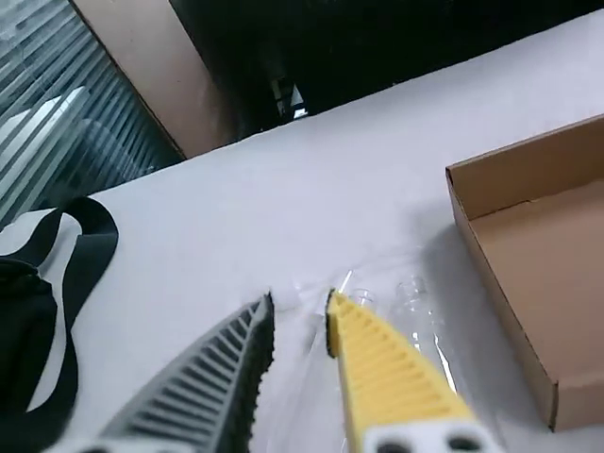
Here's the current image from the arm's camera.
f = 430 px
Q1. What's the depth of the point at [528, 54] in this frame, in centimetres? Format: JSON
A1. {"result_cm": 43.5}

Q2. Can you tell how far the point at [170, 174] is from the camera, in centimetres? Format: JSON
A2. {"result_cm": 52.1}

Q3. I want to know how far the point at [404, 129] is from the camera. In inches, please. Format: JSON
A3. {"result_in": 16.5}

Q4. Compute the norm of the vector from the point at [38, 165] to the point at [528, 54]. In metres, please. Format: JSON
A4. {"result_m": 0.836}

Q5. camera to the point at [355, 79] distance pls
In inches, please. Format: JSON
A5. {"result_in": 24.5}

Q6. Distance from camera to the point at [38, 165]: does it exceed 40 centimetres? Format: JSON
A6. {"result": true}

